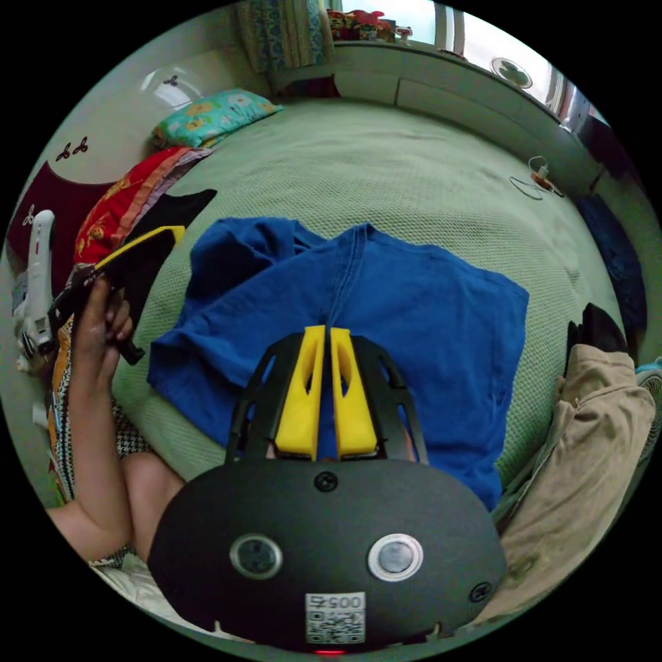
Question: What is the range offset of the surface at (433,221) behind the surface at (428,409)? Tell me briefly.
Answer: Something like 8.8 centimetres.

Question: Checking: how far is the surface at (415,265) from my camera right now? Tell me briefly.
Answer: Maybe 24.6 centimetres.

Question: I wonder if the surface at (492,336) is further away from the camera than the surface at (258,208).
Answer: No

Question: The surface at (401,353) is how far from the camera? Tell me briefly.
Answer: Somewhere near 21.1 centimetres.

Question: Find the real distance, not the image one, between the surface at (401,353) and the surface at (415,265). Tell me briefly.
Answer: Approximately 12.9 centimetres.

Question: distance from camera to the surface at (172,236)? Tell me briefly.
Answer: That's 30.7 centimetres.

